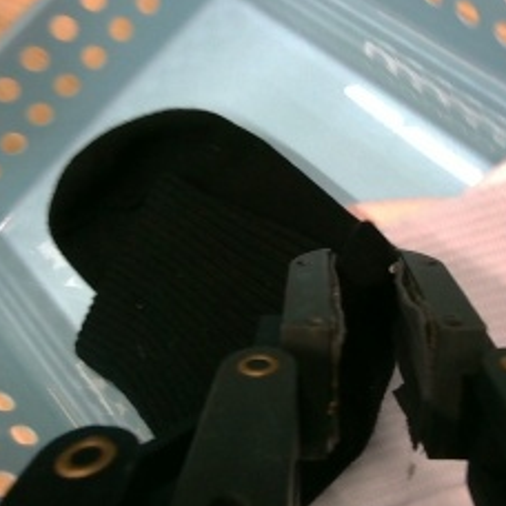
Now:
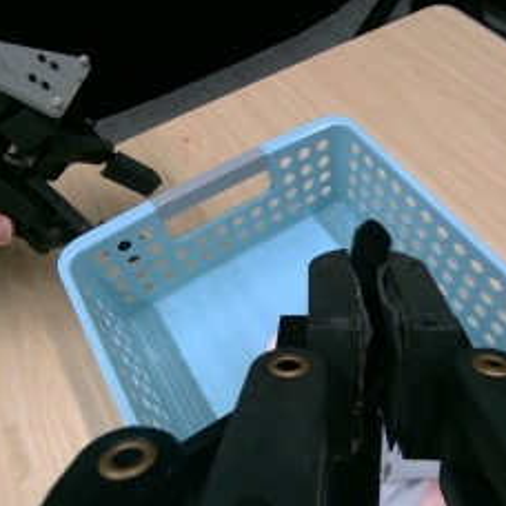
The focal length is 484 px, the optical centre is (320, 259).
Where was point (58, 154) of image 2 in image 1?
out of view
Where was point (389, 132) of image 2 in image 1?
out of view
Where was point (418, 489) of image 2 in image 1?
out of view
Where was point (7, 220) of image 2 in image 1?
out of view
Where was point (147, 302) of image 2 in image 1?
out of view
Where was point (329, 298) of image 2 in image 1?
on the gripper
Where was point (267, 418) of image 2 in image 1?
on the gripper
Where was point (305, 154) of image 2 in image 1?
out of view
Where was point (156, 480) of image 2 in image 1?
on the gripper
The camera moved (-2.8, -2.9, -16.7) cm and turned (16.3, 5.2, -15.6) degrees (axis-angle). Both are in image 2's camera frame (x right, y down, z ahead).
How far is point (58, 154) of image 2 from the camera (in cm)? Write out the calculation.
Same point in image 1: out of view, so can't triangulate
Estimated depth ~ 32.9 cm
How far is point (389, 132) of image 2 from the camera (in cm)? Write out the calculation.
Same point in image 1: out of view, so can't triangulate
Estimated depth ~ 44.5 cm
